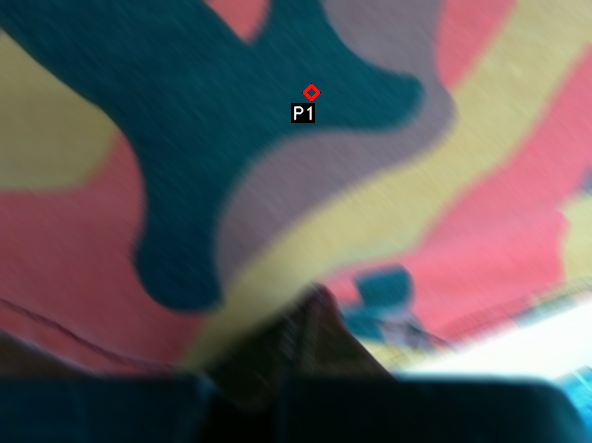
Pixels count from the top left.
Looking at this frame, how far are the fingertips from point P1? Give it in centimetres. 7 cm
